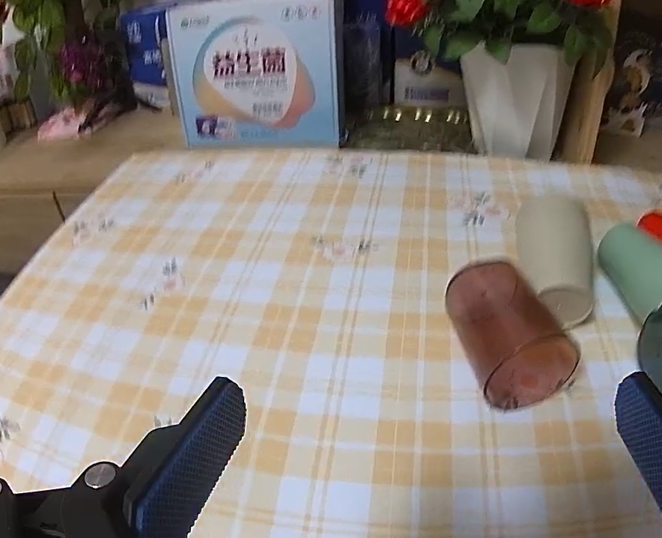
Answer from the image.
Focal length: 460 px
Along the camera's depth axis, how much farther is the surface at <635, 300> than the surface at <491, 528>, in centimeters? Round it. 9 centimetres
What distance separates the surface at <296, 52> from the camera, in centimeters? Round it. 63 centimetres
Let me know the depth of the surface at <603, 359>. In centimeters, please. Round it. 31 centimetres
From the camera's viewpoint, is the surface at <257, 276> closer in than the surface at <565, 302>? True or false? false
